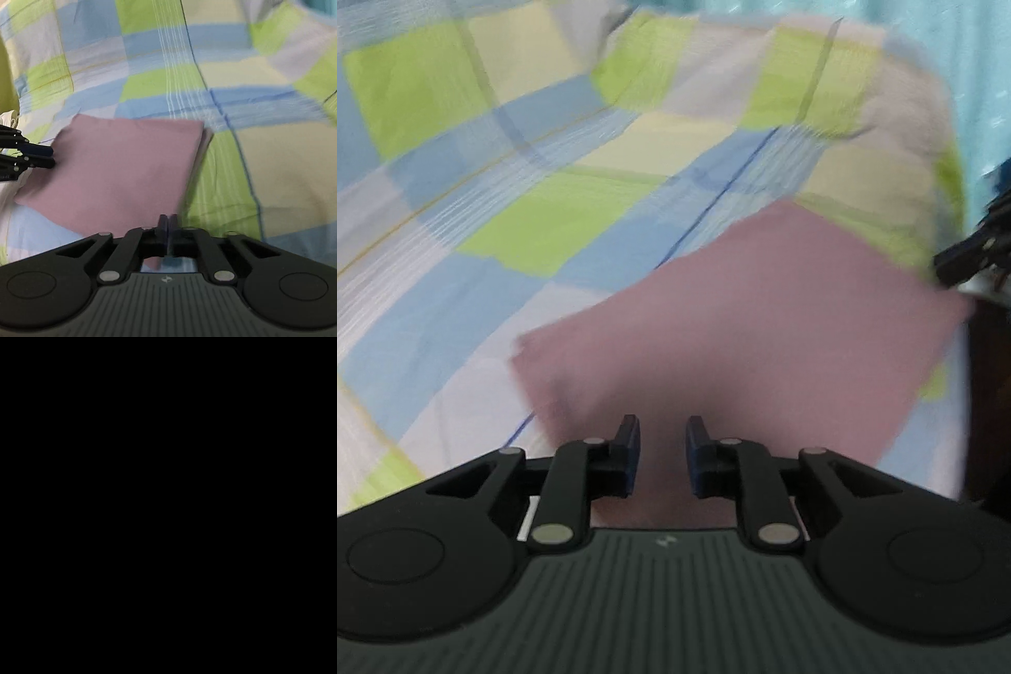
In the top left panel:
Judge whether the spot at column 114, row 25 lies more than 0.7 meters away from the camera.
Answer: No
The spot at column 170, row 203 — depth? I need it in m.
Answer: Around 0.199 meters
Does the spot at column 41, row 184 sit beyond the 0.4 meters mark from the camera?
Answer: No
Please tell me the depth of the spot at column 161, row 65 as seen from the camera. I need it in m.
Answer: Around 0.433 meters
